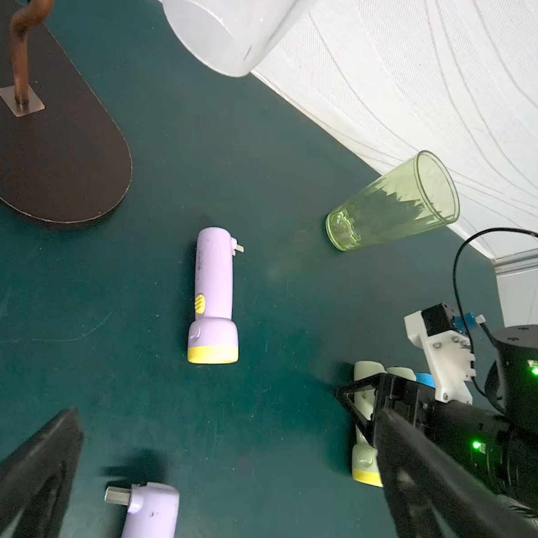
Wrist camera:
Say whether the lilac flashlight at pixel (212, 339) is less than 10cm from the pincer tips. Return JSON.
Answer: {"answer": false}
